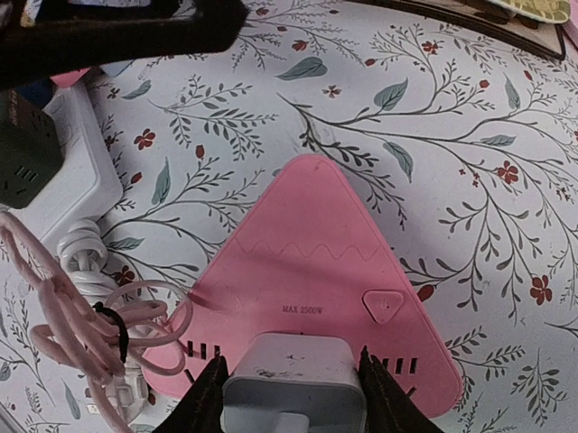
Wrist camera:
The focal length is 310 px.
Which gripper side, right or left, should face the white power strip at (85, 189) for a sideways push, as the camera sees it?
Answer: left
If the white power strip were slid sideways to the nearer side edge of the photo, which edge would it reach, left or right?
Answer: left
Which gripper side, left or right, should face away from the dark green plug for a sideways push, as the camera sees it?
Answer: right
If the dark green plug swapped spots with whatever lies at the centre of the frame, would the dark green plug head right or left?
Answer: right
